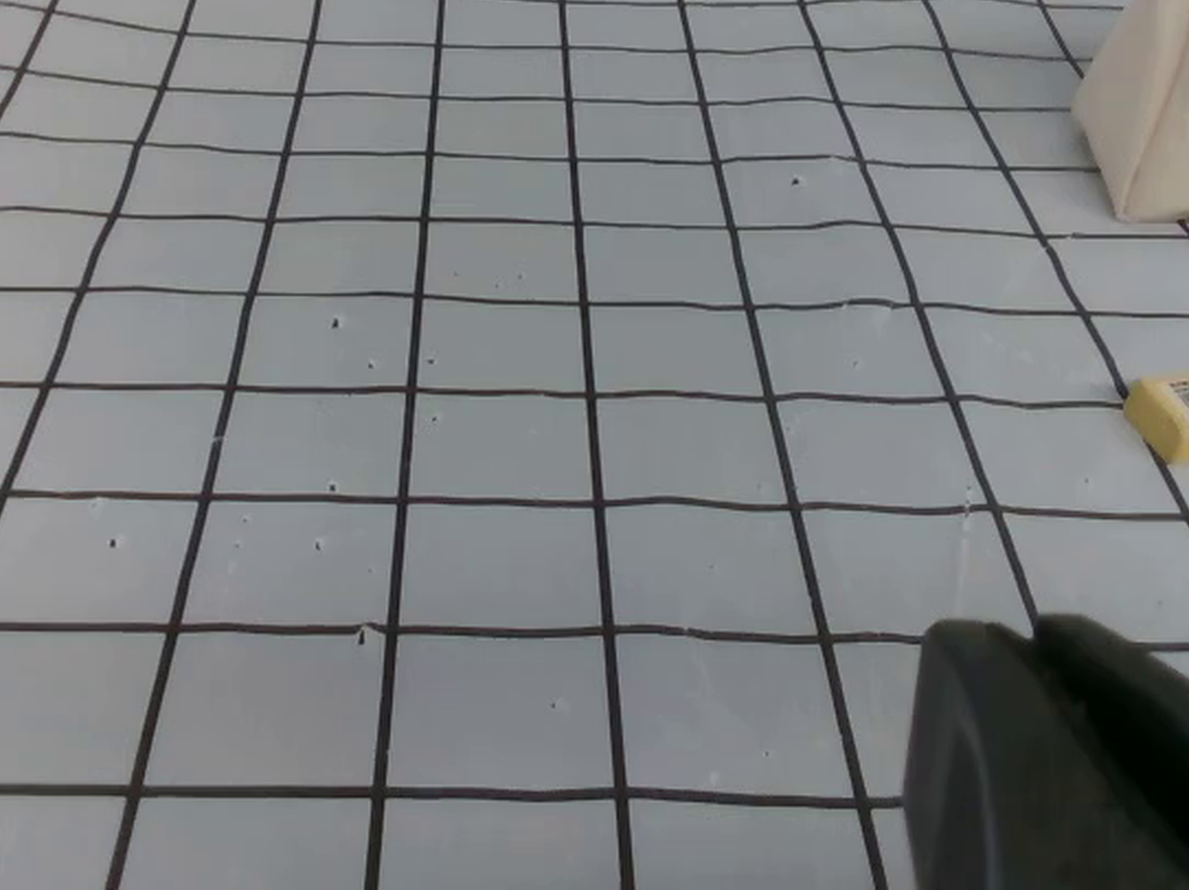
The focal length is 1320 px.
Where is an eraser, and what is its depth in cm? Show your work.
Position in the image: (1172, 408)
Opposite edges: (1167, 375), (1167, 461)
Size in pixels = 461 - 375 = 86 px
Actual size ≈ 2.9 cm
Distance = focal length · actual size / size in pixels = 1320 · 2.9 / 86 = 44.5 cm
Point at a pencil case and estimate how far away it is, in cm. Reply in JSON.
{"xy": [1150, 110], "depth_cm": 48.4}
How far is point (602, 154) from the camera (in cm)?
54.9
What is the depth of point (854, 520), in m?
0.39
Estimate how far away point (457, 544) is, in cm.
38.1
